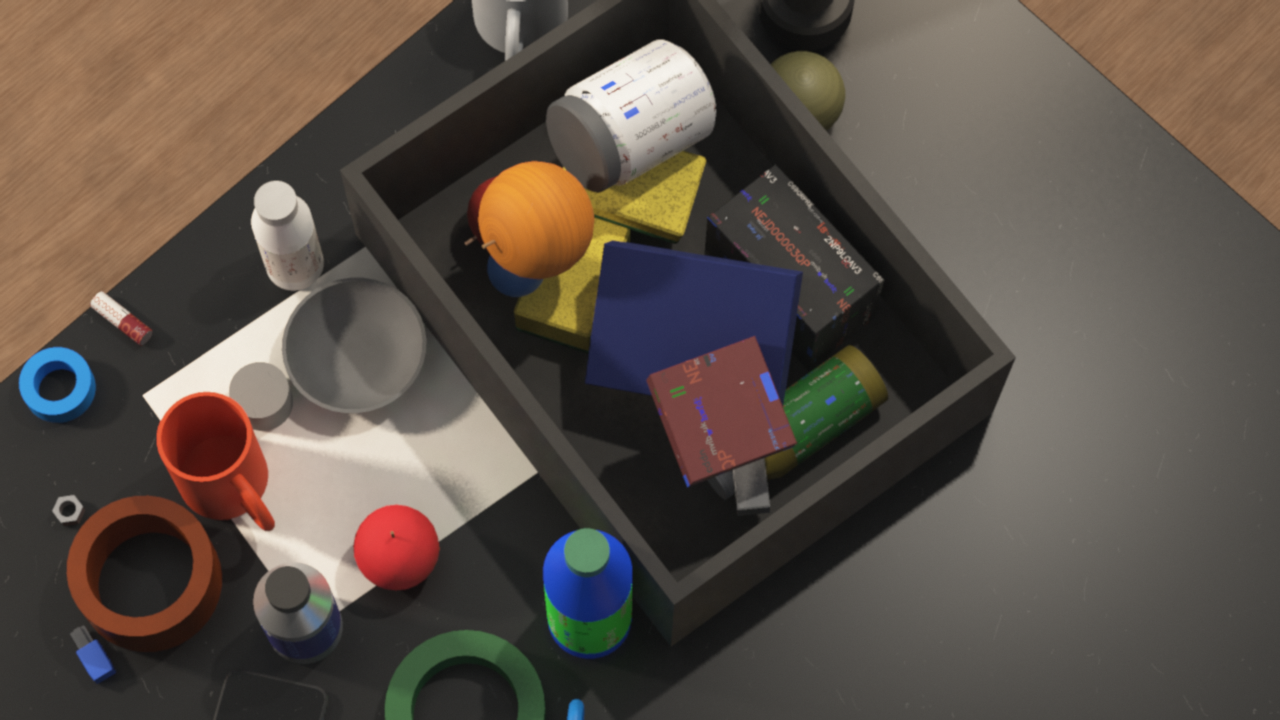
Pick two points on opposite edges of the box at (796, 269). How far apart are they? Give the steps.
Physical size ≈ 13.5 cm
Endpoints: (733, 198), (853, 333)
Apparent size = √((853 − 733)² + (333 − 198)²) = 181 px
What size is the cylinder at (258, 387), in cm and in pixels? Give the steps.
Physical size ≈ 5.1 cm
Endpoints: (243, 366), (283, 422)
Apparent size = √((283 − 243)² + (422 − 366)²) = 69 px
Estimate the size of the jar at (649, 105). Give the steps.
Physical size ≈ 12.3 cm
Endpoints: (558, 158), (704, 74)
Apparent size = √((704 − 558)² + (158 − 74)²) = 168 px
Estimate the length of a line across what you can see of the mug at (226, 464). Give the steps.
Physical size ≈ 6.3 cm
Endpoints: (176, 485), (260, 450)
Apparent size = √((260 − 176)² + (485 − 450)²) = 91 px
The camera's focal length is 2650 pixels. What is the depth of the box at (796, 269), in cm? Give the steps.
Distance from the camera = focal length × physical size / apparent size = 2650 × 13.5 / 181 = 197.7 cm
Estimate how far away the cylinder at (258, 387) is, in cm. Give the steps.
Distance from the camera = focal length × physical size / apparent size = 2650 × 5.1 / 69 = 195.9 cm
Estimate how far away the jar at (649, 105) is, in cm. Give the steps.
Distance from the camera = focal length × physical size / apparent size = 2650 × 12.3 / 168 = 194.0 cm
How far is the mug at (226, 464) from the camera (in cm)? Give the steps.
Distance from the camera = focal length × physical size / apparent size = 2650 × 6.3 / 91 = 183.5 cm
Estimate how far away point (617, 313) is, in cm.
190.3
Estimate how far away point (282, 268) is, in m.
1.956
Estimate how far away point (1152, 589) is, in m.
1.923
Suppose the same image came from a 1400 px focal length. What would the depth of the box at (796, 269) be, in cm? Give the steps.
Distance from the camera = focal length × physical size / apparent size = 1400 × 13.5 / 181 = 104.4 cm
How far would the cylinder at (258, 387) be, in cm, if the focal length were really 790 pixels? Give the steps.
Distance from the camera = focal length × physical size / apparent size = 790 × 5.1 / 69 = 58.4 cm
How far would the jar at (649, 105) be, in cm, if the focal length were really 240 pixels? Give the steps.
Distance from the camera = focal length × physical size / apparent size = 240 × 12.3 / 168 = 17.6 cm
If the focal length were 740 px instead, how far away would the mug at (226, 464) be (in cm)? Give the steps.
Distance from the camera = focal length × physical size / apparent size = 740 × 6.3 / 91 = 51.2 cm
